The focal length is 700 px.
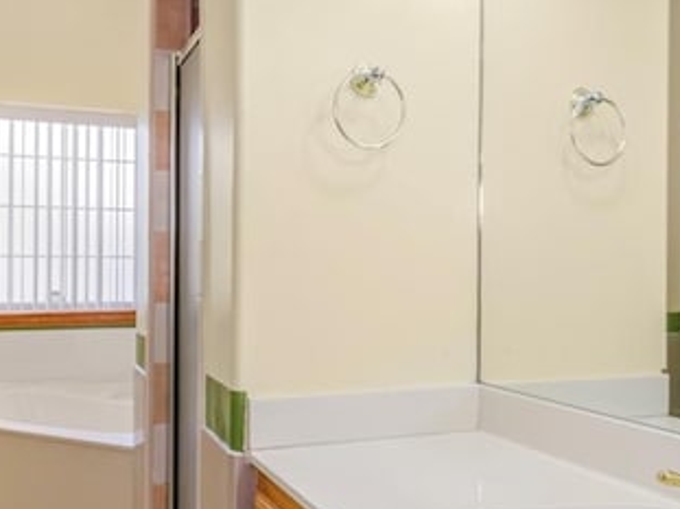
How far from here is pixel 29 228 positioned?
3.95m

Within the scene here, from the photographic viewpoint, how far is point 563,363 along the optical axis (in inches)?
62.5

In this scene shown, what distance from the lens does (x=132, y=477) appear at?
260cm

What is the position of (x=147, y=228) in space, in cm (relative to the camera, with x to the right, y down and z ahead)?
(-66, -9, 232)

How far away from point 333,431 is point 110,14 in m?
3.45

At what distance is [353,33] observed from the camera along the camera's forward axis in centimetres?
153

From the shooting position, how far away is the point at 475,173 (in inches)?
66.5

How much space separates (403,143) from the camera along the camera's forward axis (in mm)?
1594

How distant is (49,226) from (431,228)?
10.1 feet

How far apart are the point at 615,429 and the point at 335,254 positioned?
619 millimetres

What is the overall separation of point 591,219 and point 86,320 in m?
3.19

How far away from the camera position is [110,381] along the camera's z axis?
4.01 metres

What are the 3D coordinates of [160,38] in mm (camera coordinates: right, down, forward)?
(-596, -711, 2285)

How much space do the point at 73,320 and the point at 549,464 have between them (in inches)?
127

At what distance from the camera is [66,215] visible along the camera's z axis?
4073 mm

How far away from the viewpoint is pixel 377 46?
1.56 m

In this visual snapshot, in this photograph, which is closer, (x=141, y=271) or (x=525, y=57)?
(x=525, y=57)

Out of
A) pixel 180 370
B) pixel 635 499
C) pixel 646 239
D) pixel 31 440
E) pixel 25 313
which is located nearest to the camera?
pixel 635 499

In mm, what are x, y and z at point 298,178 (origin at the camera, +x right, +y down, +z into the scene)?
(-92, -157, 1463)

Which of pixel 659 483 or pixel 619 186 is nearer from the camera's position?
pixel 659 483

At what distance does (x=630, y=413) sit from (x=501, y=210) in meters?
0.52

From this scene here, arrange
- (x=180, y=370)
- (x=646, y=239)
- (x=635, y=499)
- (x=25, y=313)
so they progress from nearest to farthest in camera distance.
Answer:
1. (x=635, y=499)
2. (x=646, y=239)
3. (x=180, y=370)
4. (x=25, y=313)
